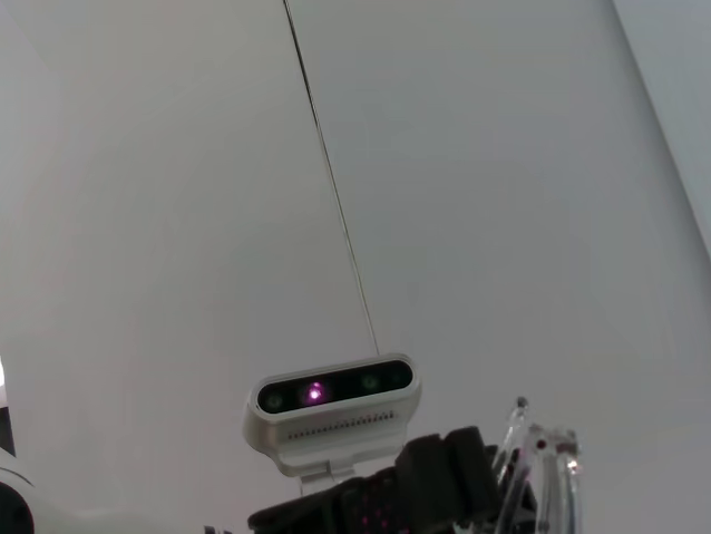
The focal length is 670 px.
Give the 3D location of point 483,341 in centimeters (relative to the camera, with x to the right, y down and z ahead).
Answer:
(13.8, 8.1, 73.0)

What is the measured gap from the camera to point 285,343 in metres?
0.728

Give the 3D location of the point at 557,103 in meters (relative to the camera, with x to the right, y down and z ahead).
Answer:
(0.236, -0.192, 0.792)

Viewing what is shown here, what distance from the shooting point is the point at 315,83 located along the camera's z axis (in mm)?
776

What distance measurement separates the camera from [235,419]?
710 mm

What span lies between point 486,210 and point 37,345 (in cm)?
50.8

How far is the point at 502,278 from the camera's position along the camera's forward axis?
29.44 inches

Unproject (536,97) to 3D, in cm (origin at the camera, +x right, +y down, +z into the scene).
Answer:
(21.2, -19.8, 79.2)

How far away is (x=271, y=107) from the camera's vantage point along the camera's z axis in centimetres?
76.7

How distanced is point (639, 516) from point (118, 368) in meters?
0.560

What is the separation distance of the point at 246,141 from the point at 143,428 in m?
0.329

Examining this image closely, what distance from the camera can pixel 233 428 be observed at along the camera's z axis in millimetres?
708

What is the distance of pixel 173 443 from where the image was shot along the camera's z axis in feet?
2.309

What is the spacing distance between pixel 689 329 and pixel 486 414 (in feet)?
0.801

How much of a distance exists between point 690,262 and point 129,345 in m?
0.621

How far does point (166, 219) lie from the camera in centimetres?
74.7

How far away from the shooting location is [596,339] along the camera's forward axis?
2.411ft

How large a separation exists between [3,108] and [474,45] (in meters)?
0.534
